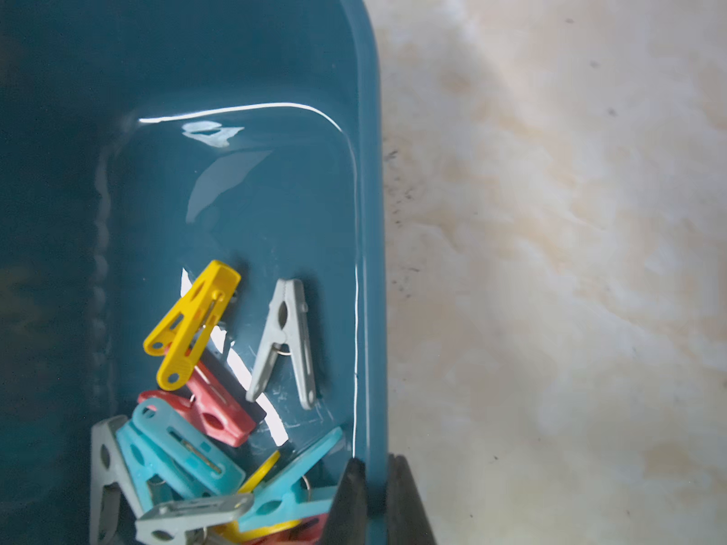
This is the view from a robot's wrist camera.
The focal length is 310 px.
The scene depth at the surface at (721,247) is 12.7 cm.
The depth of the surface at (239,219) is 14.8 cm.
From the lens, the surface at (57,228) is about 14.6 cm away.
Seen from the camera, the surface at (311,427) lies at a depth of 14.0 cm.
Relative to the camera, the surface at (140,365) sits at a depth of 15.4 cm.
Relative to the camera, the surface at (80,263) sits at a depth of 15.1 cm.
In this image, the depth of the surface at (518,84) is roughly 14.7 cm.
